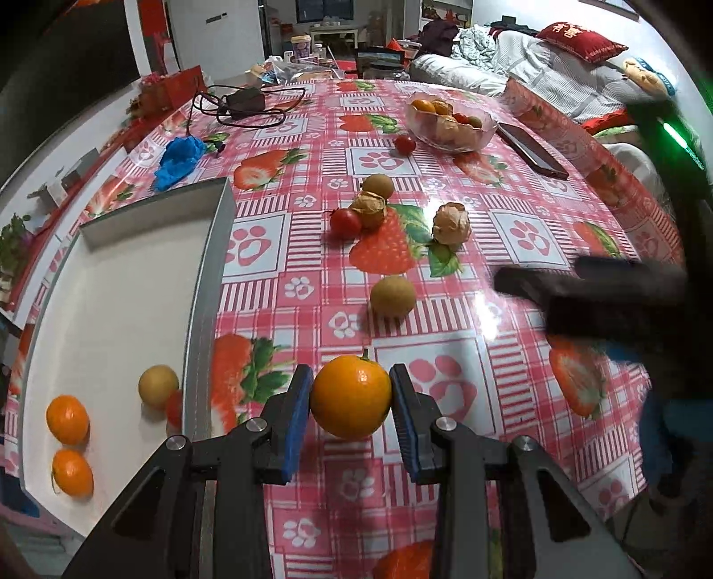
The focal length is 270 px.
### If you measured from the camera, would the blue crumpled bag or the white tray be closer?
white tray

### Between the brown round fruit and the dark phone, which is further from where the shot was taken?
dark phone

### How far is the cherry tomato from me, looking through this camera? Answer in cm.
19

